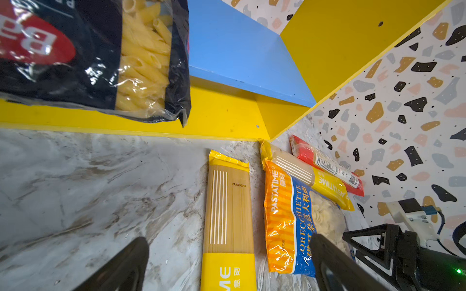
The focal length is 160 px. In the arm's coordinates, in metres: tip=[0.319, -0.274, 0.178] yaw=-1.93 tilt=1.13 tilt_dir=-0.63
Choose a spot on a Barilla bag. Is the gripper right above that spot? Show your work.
Barilla bag: at (99, 55)
Where the gripper would land: (164, 262)
Error right in the picture ≈ -0.098 m
Error up in the picture ≈ 0.103 m
Picture right, in the arm's axes = (cos(yaw), sin(yaw)) = (cos(-1.93), sin(-1.93)) = (-0.352, -0.936)
Picture up, in the arm's axes = (-sin(yaw), cos(yaw)) = (0.936, -0.352)
Move = error right × picture right + error up × picture up = -0.098 × (-0.352, -0.936) + 0.103 × (0.936, -0.352) = (0.131, 0.055) m
Target = tip + move = (0.319, -0.274) + (0.131, 0.055) = (0.450, -0.219) m
Distance to move = √(0.131² + 0.055²) = 0.142 m
Lined up (within 0.02 m)? 0.142 ≥ 0.02, so no
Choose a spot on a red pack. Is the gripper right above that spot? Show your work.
Red pack: at (306, 153)
Where the gripper would land: (164, 262)
Error right in the picture ≈ 0.314 m
Error up in the picture ≈ 0.236 m
Picture right, in the arm's axes = (cos(yaw), sin(yaw)) = (cos(-1.93), sin(-1.93)) = (-0.352, -0.936)
Picture up, in the arm's axes = (-sin(yaw), cos(yaw)) = (0.936, -0.352)
Move = error right × picture right + error up × picture up = 0.314 × (-0.352, -0.936) + 0.236 × (0.936, -0.352) = (0.110, -0.377) m
Target = tip + move = (0.319, -0.274) + (0.110, -0.377) = (0.429, -0.651) m
Distance to move = √(0.110² + (-0.377)²) = 0.393 m
Lined up (within 0.02 m)? 0.393 ≥ 0.02, so no
